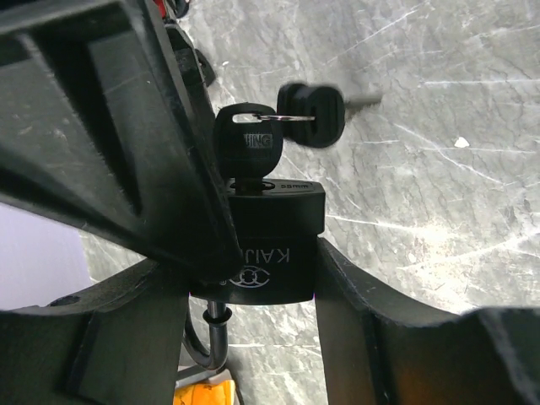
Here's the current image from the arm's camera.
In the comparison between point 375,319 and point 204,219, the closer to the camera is point 375,319.
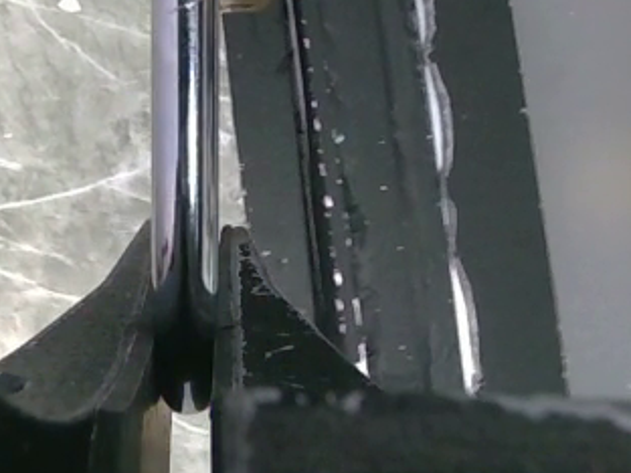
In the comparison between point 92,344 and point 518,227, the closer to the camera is point 92,344.
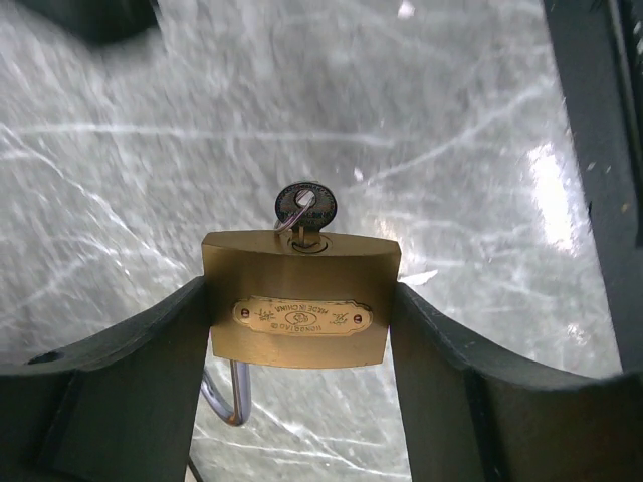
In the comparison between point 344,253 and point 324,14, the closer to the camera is point 344,253.
